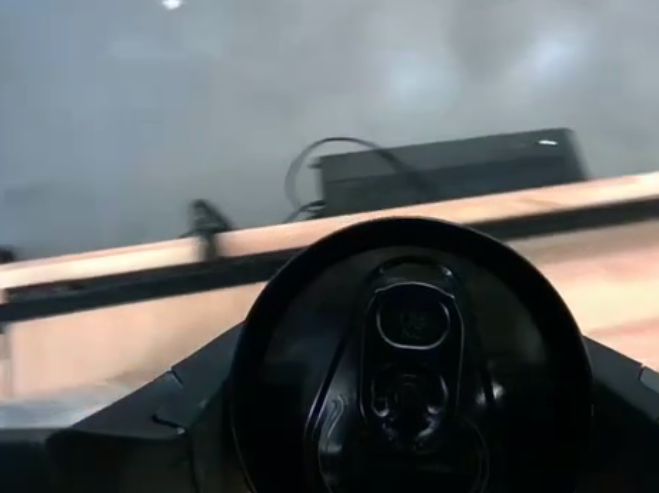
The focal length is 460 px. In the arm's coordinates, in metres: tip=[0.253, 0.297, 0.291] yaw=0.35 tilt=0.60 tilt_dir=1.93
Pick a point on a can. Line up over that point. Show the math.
Can: pixel (412, 373)
Spot straight below the gripper: (393, 334)
Offset right in the image ≈ 0.001 m
Offset up in the image ≈ -0.010 m
Image right, in the arm's axes = (cos(yaw), sin(yaw)) = (cos(0.35), sin(0.35)) = (0.939, 0.343)
Image up, in the arm's axes = (-sin(yaw), cos(yaw)) = (-0.343, 0.939)
Move = offset right · image right + offset up · image up = 0.001 · (0.939, 0.343) + (-0.010) · (-0.343, 0.939) = (0.004, -0.009) m
New position = tip + move = (0.253, 0.297) + (0.004, -0.009) = (0.257, 0.288) m
Length of the move = √(0.004² + (-0.009)²) = 0.010 m
Lined up to begin with (within 0.02 m)? 0.010 < 0.02, so yes
